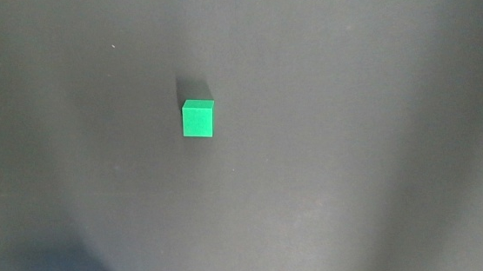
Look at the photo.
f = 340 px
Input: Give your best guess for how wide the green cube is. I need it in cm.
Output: around 3.5 cm
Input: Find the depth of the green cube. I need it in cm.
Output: around 38.6 cm
